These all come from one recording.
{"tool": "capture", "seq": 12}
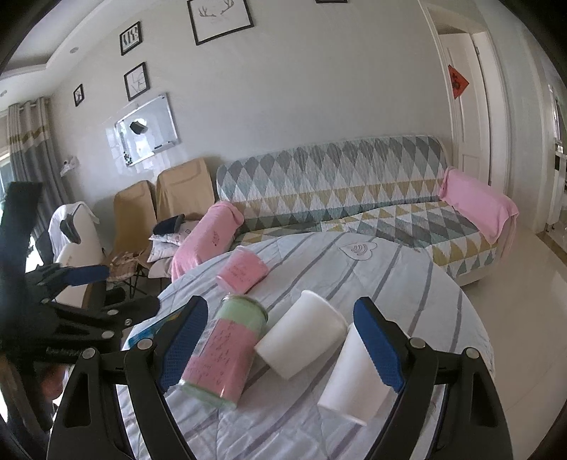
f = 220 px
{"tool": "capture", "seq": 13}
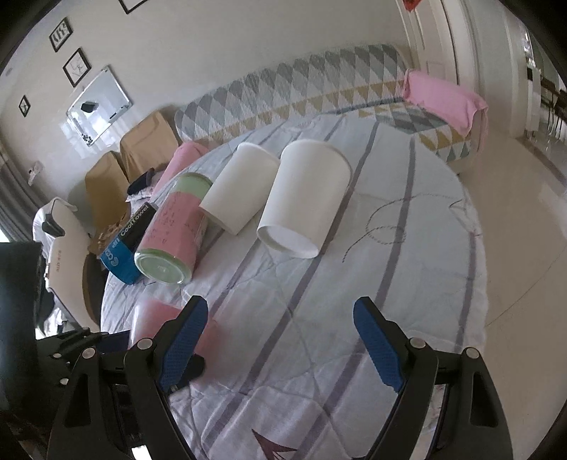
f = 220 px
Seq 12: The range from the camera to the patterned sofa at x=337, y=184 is 123.9 cm.
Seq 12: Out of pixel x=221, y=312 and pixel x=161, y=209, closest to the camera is pixel x=221, y=312.
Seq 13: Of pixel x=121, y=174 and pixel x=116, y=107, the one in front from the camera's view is pixel x=116, y=107.
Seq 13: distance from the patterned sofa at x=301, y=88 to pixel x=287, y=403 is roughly 137.1 cm
